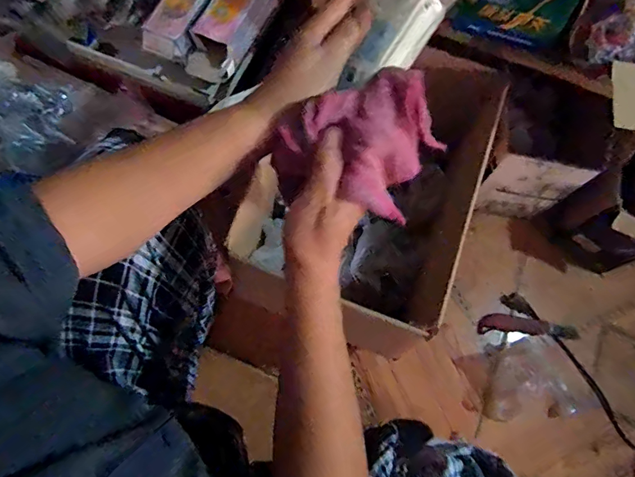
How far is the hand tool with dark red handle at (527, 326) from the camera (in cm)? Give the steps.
Edges: (477, 323), (575, 328)
Physical size ≈ 18.0 cm
Apparent size = sqrt((575 - 477)^2 + (328 - 323)^2) = 98 px
Focal length ≈ 420 px
Depth = focal length * physical size / apparent size = 420 * 18.0 / 98 = 77.1 cm
